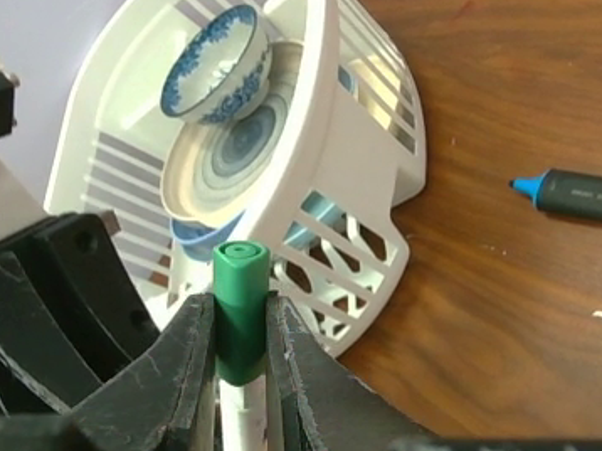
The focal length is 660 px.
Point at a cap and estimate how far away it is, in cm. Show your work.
Location: (237, 297)
Opposite edges: (241, 241), (241, 386)
Size in the image = 386 − 241 = 145 px
Actual size ≈ 3.3 cm
Depth = focal length × actual size ÷ size in the image = 660 × 3.3 ÷ 145 = 15.0 cm
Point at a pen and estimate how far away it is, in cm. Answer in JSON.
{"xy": [244, 431], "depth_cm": 15.7}
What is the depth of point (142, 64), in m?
0.681
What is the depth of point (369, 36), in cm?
51.8
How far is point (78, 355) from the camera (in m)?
0.203
